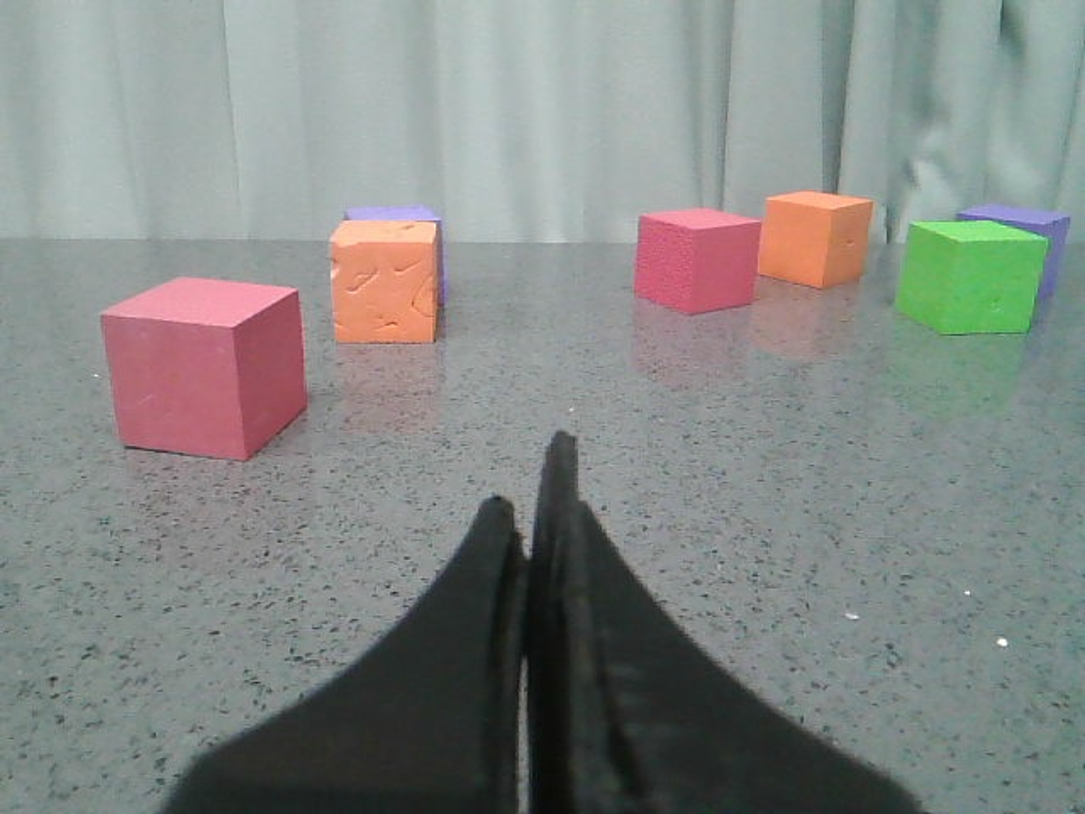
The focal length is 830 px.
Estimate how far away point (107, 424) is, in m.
0.389
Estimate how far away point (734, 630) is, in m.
0.259
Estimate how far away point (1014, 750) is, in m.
0.216
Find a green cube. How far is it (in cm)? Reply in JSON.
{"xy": [970, 278], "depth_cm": 52.6}
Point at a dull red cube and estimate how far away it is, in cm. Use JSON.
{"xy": [205, 355], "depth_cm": 34.2}
